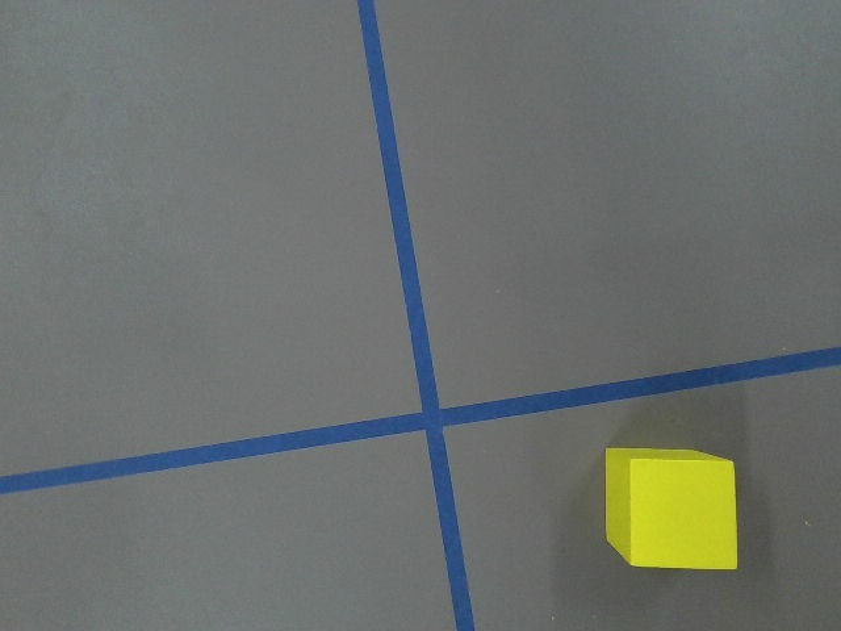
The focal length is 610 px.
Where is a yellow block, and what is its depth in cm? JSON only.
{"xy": [670, 498], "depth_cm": 28.9}
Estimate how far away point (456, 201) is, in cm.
35.2
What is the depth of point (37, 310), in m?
0.36
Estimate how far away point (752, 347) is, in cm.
33.9
